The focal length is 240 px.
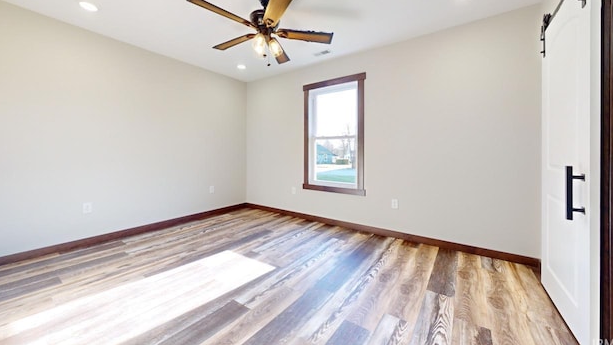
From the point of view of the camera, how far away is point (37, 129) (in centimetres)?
265

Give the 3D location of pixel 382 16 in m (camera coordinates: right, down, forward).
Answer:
(0.82, -1.67, 2.54)

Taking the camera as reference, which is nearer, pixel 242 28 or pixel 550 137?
pixel 550 137

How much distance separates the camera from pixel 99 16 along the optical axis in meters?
2.65

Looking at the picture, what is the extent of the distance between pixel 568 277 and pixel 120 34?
493 centimetres

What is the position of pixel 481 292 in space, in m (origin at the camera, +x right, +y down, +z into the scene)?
(1.45, 0.99, 1.93)

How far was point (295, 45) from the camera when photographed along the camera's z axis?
3226 mm

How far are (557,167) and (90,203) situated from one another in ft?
15.6

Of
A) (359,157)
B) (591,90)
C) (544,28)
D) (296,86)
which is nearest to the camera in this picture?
(591,90)

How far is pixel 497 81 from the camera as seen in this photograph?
2.51 metres

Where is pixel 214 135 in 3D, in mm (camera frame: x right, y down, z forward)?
(-1684, -680, 4415)

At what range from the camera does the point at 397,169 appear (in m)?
3.18

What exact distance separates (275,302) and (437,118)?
268cm

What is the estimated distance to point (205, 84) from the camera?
4.23 metres

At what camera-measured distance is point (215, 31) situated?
9.59ft

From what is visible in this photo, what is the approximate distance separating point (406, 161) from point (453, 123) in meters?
0.69

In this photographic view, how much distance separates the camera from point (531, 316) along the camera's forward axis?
1629mm

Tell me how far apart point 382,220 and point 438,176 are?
95cm

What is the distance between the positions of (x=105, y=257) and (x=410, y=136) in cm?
386

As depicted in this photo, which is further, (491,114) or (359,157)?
(359,157)

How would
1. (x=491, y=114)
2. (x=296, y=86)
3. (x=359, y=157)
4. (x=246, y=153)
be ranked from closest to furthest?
1. (x=491, y=114)
2. (x=359, y=157)
3. (x=296, y=86)
4. (x=246, y=153)

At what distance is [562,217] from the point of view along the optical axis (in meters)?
1.60
